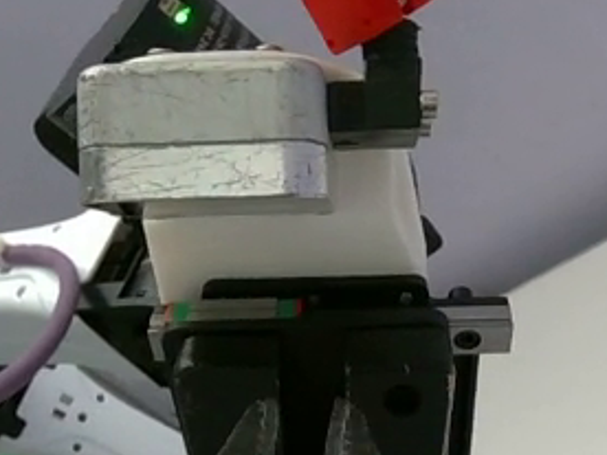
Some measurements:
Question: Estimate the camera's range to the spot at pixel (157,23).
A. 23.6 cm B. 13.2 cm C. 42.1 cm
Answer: A

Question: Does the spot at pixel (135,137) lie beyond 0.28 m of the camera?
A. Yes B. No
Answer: B

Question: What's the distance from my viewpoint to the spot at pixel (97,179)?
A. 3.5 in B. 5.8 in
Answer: B

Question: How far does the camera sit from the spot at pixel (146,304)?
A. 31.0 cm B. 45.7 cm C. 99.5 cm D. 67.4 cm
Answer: A

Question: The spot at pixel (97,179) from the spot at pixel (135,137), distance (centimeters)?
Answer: 1.0 cm

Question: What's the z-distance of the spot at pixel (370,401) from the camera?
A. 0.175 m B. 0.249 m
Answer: A

